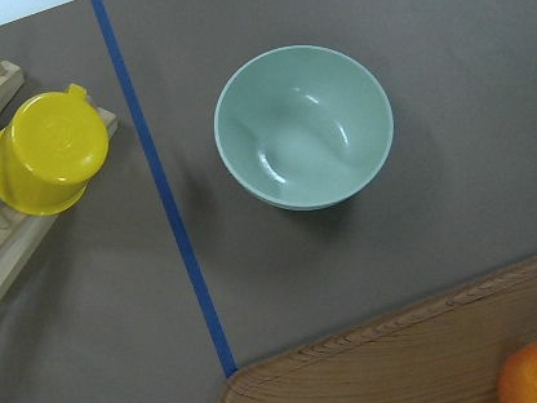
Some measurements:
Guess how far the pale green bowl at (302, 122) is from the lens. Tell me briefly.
The range from the camera to the pale green bowl at (302, 122) is 51.3 cm.
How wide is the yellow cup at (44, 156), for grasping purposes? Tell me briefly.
To fit around the yellow cup at (44, 156), the fingers should spread 6.3 cm.
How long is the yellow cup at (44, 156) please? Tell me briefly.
At full length, the yellow cup at (44, 156) measures close to 9.7 cm.
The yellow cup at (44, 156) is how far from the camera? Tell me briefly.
The yellow cup at (44, 156) lies at roughly 39.9 cm from the camera.
